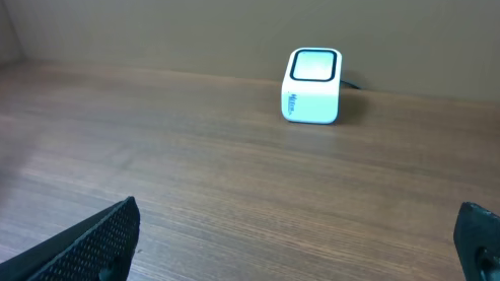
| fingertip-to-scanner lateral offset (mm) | right by 22 |
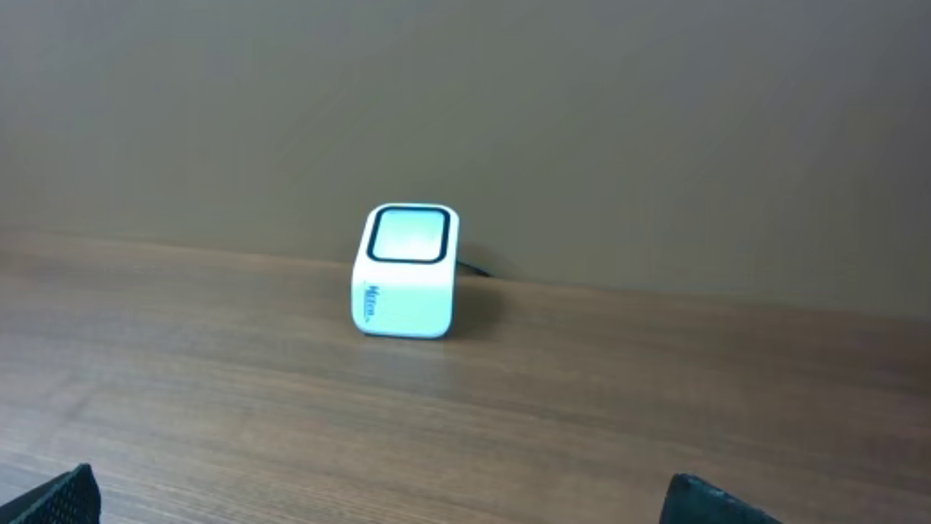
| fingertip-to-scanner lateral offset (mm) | right by 22 |
